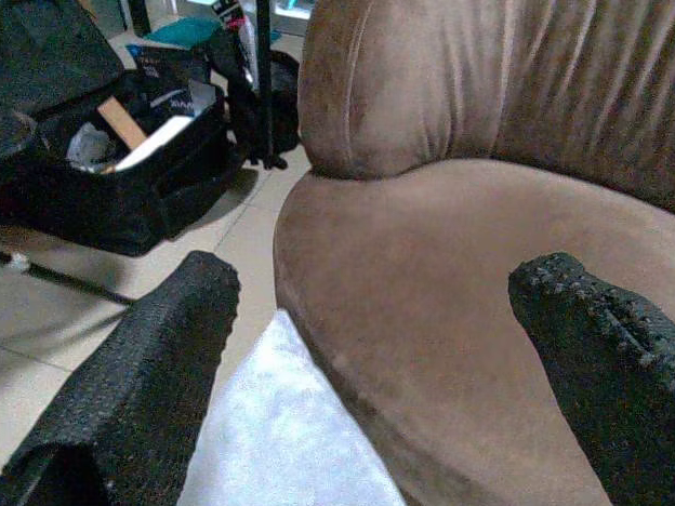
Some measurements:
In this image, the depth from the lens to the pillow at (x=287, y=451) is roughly 44 centimeters.
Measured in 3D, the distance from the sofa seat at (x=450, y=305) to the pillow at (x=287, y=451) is 22 centimeters.
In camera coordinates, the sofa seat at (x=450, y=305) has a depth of 46 centimeters.
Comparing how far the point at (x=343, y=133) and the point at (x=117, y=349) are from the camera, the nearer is the point at (x=117, y=349).
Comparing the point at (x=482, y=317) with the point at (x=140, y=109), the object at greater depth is the point at (x=140, y=109).
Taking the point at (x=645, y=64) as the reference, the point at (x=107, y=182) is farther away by 27 centimeters.
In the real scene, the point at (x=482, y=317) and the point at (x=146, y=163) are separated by 76 centimeters, point to point.
